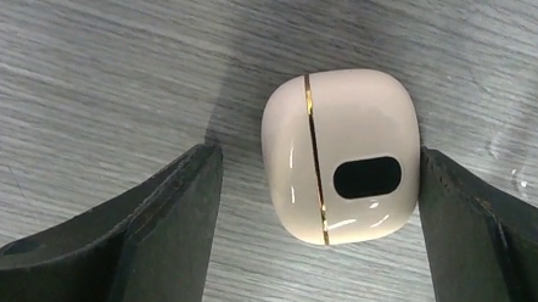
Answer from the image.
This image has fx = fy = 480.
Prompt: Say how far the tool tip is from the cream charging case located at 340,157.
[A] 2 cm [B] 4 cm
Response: A

